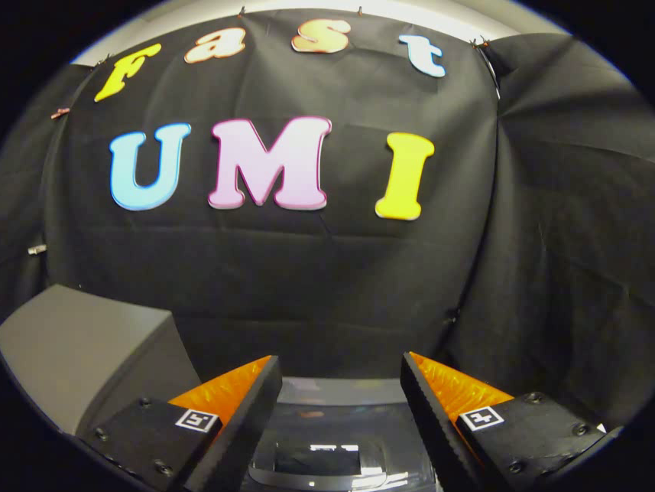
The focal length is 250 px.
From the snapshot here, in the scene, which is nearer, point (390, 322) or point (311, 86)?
point (311, 86)

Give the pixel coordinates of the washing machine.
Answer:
(338,454)

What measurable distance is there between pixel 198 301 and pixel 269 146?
480 millimetres

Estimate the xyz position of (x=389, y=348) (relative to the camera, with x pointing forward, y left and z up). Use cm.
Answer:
(70.8, -19.2, -36.8)

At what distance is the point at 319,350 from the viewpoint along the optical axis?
2.229 feet

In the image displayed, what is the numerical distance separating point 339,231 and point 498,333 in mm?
642

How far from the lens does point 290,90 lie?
46.1 centimetres

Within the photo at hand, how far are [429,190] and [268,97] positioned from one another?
463mm

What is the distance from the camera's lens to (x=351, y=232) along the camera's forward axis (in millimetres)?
583

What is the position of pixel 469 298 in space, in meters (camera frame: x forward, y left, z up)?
(0.683, -0.447, -0.186)

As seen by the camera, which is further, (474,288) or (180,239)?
(474,288)

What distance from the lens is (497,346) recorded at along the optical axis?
62.4cm

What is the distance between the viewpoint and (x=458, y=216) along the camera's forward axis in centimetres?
60.1

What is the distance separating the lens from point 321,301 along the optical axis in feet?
2.071

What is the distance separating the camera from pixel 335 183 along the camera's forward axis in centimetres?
54.2

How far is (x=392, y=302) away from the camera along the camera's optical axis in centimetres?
65.8

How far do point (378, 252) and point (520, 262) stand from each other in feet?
1.520

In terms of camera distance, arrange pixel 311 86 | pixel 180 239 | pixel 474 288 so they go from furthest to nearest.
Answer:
pixel 474 288 → pixel 180 239 → pixel 311 86

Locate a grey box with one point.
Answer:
(78,350)
